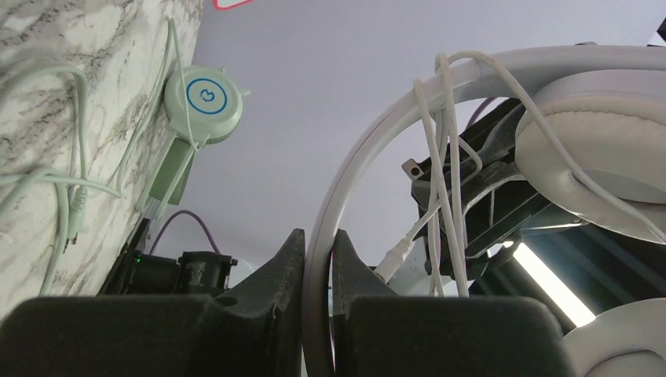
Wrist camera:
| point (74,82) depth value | 0.19 metres |
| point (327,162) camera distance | 0.82 metres |
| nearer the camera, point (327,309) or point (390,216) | Point (327,309) |
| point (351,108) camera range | 0.76 metres |
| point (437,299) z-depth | 0.03 metres |
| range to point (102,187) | 0.23 metres |
